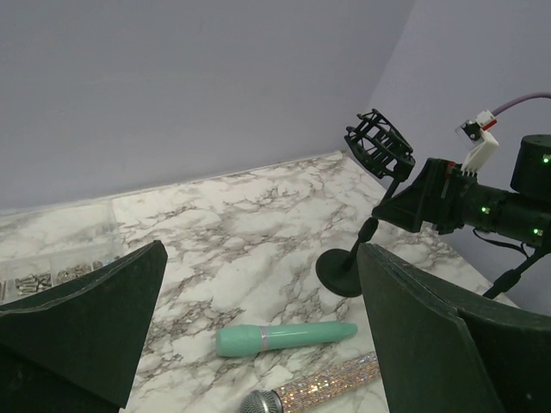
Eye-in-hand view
I'm aiming for the grey microphone: left or right from here?

Right.

How much more forward travel do the fingers need to be level with the grey microphone (centimeters)?

3 centimetres.

